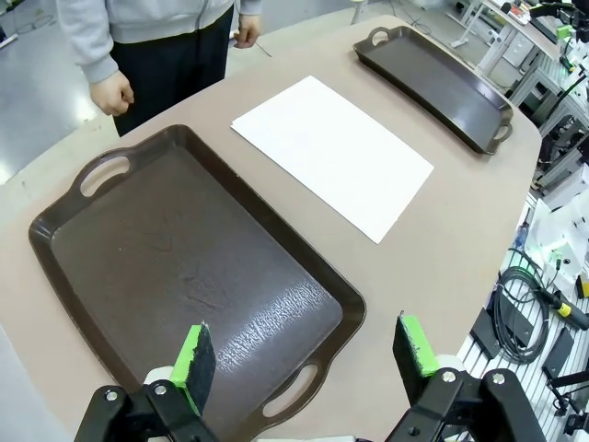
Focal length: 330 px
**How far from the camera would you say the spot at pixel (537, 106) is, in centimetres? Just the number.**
209.8

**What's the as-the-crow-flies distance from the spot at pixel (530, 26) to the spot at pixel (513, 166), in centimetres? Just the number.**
177.6

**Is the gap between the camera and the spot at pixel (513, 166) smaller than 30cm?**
No.

